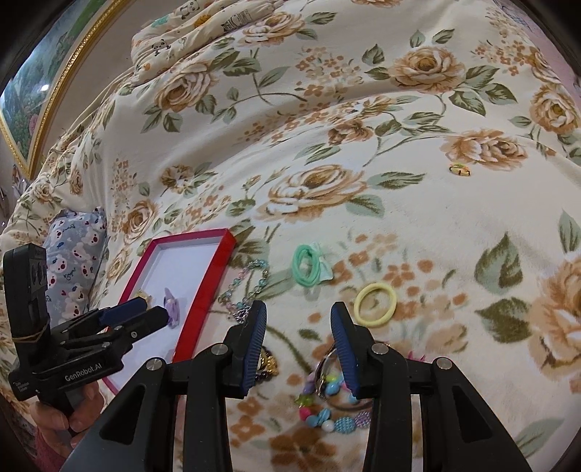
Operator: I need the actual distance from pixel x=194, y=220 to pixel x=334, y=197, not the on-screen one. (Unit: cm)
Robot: 30.3
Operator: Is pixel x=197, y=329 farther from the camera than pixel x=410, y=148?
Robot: No
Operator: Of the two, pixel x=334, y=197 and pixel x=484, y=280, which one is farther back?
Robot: pixel x=334, y=197
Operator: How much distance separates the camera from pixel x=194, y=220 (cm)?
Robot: 43.1
